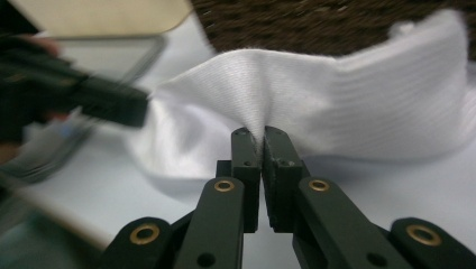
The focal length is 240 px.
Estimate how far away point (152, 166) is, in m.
0.16
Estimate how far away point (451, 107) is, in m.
0.10
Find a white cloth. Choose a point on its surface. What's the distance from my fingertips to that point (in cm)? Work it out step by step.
Where the fingertips would meet: pixel (256, 148), depth ≈ 11.2 cm
White cloth: pixel (377, 103), depth ≈ 11.0 cm
Ahead = object depth − fingertip depth = 11.0 − 11.2 = -0.2 cm
Right of the fingertips ≈ 5.5 cm
Down from the fingertips ≈ -2.0 cm
Straight-line distance = √(ahead² + right² + down²) = √((-0.2)² + 5.5² + (-2.0)²) = 5.9 cm
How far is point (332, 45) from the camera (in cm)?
18.0
